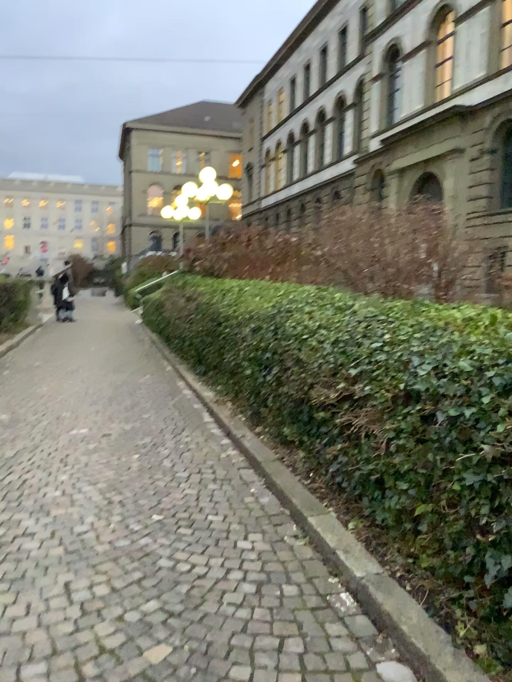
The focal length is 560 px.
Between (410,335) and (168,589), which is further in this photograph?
(410,335)

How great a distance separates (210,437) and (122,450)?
769 millimetres

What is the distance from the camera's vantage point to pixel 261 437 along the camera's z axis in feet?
15.6

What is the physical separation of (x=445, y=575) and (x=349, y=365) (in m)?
1.52

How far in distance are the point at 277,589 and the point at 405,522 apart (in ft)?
2.31

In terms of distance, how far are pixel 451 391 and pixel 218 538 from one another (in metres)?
1.51

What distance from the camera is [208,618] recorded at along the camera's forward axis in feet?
7.92

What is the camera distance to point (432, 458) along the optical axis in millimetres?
2635

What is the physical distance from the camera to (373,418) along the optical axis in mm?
3320

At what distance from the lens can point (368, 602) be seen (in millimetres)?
2473

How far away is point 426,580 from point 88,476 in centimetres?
252

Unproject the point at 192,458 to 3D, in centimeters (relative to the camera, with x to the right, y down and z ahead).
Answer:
(-50, 98, 444)

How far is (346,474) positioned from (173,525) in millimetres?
1077

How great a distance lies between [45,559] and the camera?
2904mm

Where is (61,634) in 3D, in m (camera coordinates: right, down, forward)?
(-0.79, 1.22, 2.30)

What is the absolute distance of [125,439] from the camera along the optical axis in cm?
483

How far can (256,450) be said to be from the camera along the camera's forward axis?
14.9ft

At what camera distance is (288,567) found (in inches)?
112

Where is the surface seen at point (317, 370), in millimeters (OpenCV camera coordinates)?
(466, 275, 4211)
